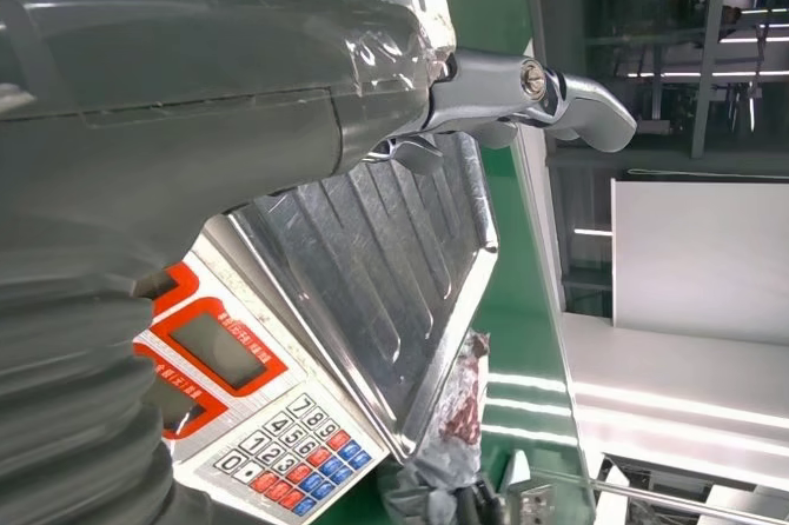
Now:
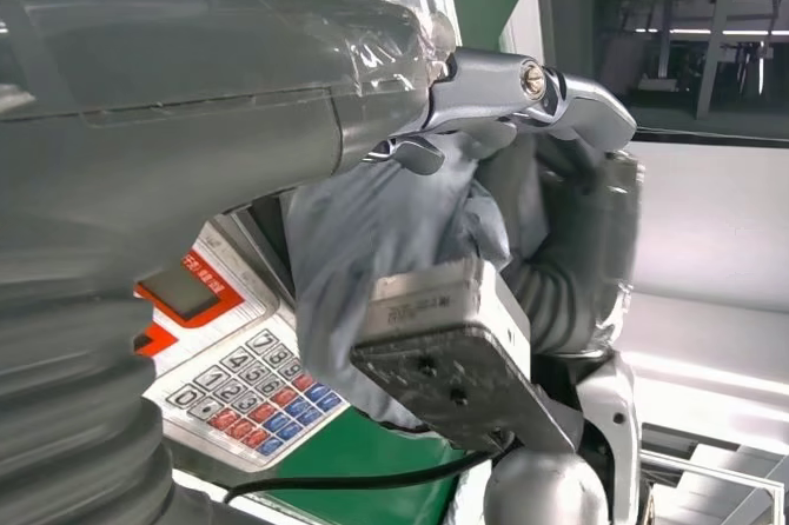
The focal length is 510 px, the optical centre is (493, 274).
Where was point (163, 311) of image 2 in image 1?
[214, 380]
